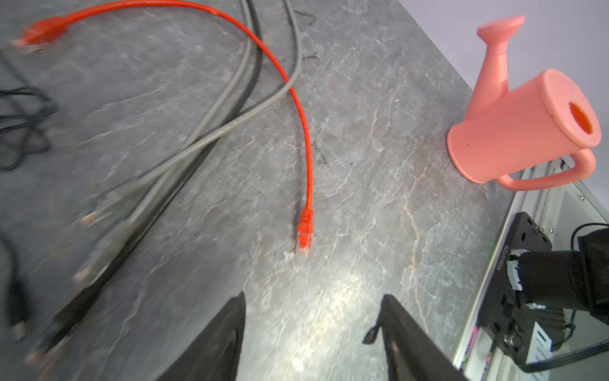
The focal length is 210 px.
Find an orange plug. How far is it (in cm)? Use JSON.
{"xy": [305, 226], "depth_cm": 20.4}
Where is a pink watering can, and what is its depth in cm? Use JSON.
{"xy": [525, 126], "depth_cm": 24.4}
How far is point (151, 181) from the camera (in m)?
0.19
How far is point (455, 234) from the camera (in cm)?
28.4
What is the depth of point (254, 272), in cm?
19.3
